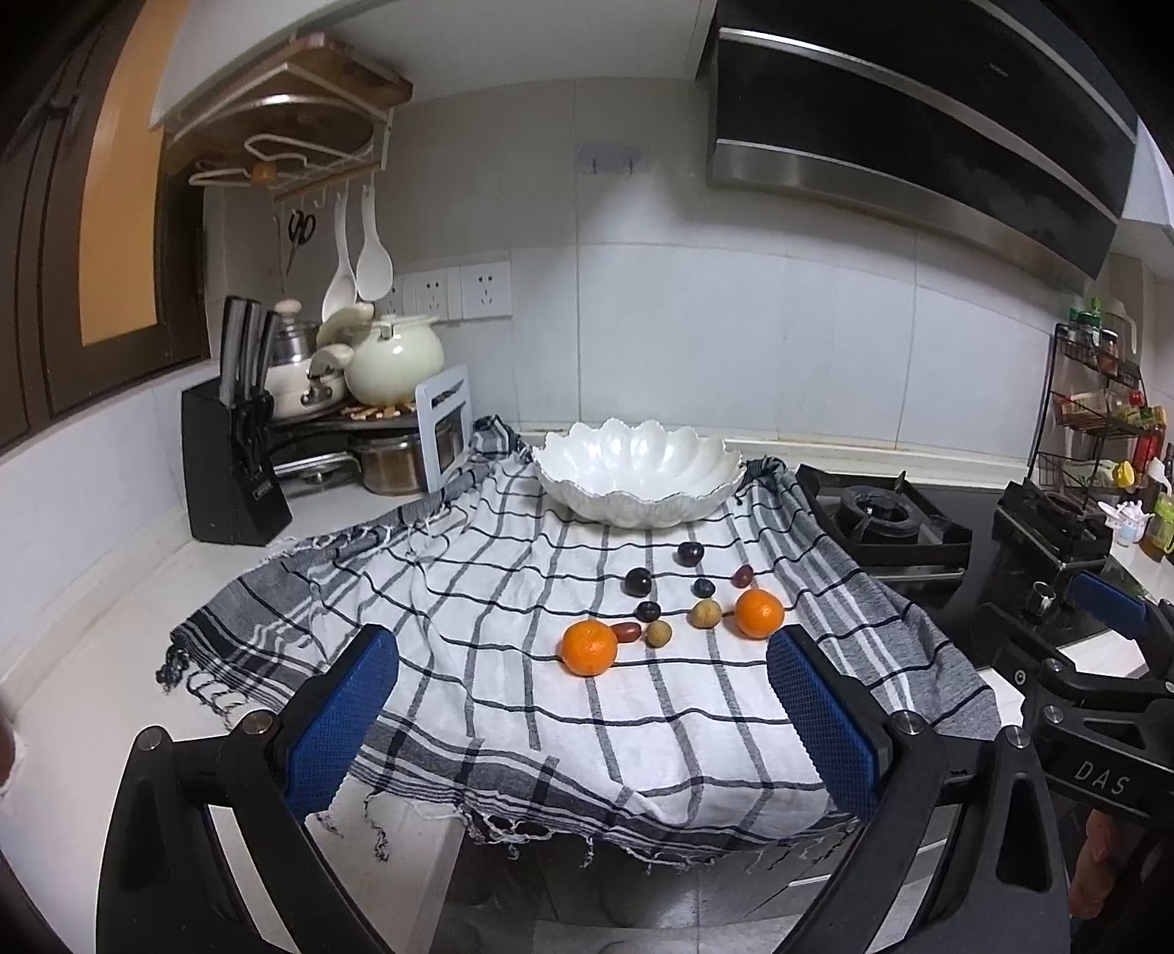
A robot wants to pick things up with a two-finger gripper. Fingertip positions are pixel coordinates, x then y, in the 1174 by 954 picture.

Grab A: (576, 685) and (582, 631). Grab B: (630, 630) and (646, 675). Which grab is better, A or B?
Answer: A

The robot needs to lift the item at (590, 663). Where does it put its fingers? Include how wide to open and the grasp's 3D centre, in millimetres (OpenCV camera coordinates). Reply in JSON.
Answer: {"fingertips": [[547, 660], [630, 649]], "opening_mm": 68, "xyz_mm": [6, 126, 348]}

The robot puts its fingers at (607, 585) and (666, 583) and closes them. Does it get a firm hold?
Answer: Yes

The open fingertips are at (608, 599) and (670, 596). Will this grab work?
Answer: No

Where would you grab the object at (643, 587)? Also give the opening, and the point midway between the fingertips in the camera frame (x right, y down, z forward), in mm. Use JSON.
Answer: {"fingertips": [[615, 587], [660, 589]], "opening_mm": 44, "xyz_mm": [55, 88, 432]}

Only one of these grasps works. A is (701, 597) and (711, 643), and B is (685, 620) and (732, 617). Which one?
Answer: A

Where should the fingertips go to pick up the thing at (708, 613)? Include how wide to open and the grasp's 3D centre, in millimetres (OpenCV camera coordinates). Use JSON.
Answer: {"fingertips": [[699, 597], [720, 642]], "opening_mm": 64, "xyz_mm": [115, 109, 387]}

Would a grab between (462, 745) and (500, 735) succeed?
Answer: No

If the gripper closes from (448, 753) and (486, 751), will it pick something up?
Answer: No

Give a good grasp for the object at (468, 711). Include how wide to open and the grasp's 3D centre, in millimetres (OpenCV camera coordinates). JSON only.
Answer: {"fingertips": [[449, 707], [485, 697]], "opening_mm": 29, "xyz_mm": [-86, 153, 307]}

